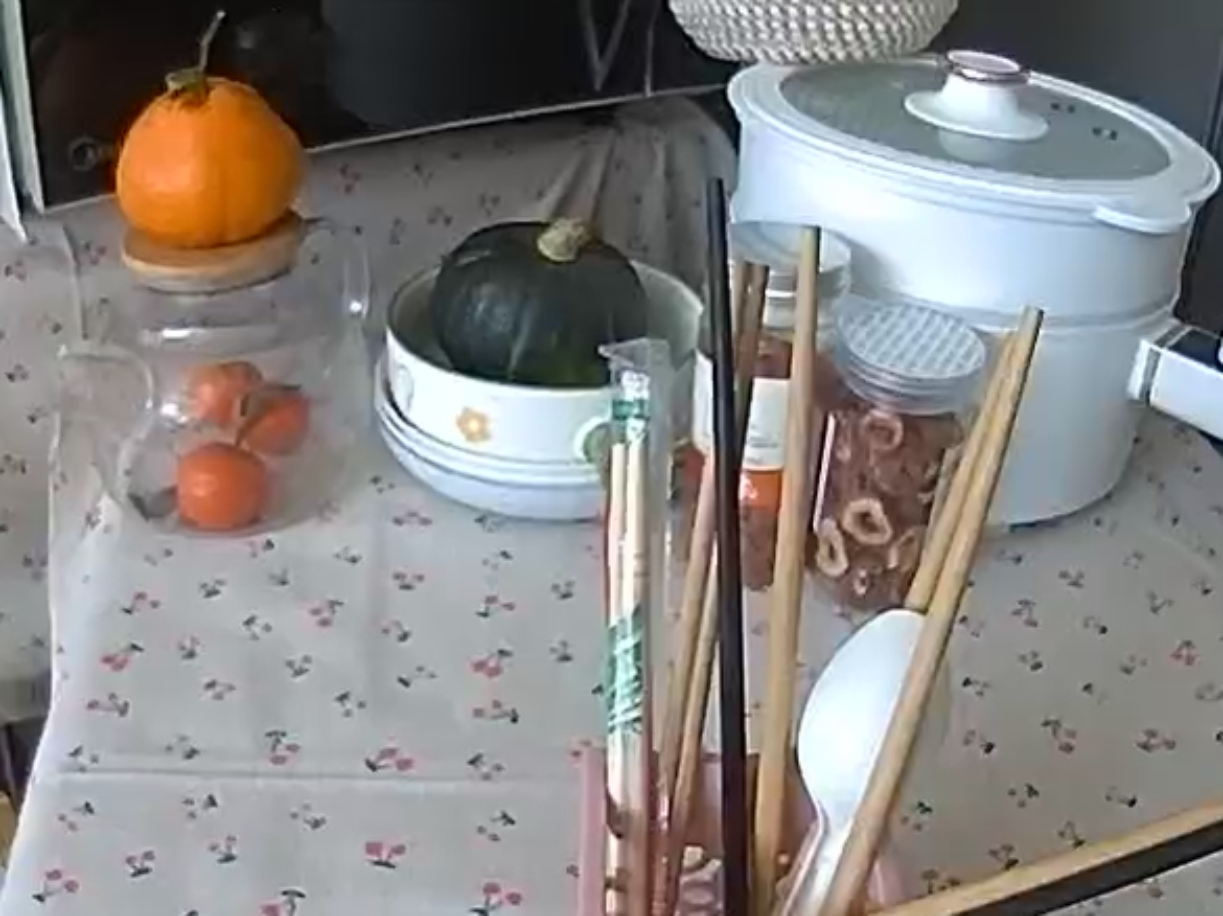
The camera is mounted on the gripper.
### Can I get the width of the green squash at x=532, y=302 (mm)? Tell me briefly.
The width across the green squash at x=532, y=302 works out to 102 mm.

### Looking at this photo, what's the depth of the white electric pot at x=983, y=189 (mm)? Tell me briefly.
The z-distance from the camera to the white electric pot at x=983, y=189 is 480 mm.

